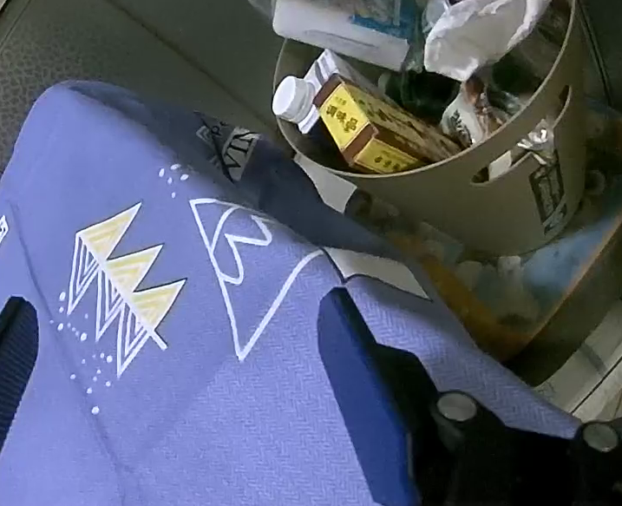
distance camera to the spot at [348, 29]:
32.2 cm
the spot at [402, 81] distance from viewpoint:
35.3 cm
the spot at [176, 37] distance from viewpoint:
90.1 cm
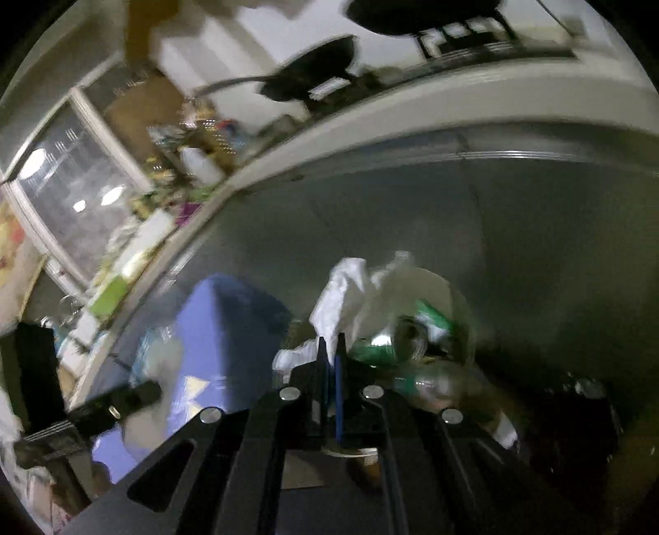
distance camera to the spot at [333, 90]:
50.5 cm
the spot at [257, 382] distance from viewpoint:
27.6 cm
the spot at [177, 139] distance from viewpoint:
87.0 cm
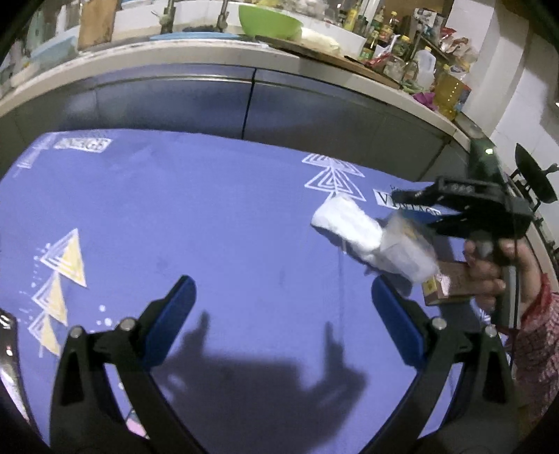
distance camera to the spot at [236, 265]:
19.1 cm
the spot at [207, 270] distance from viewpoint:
18.0 cm
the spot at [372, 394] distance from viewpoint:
13.8 cm
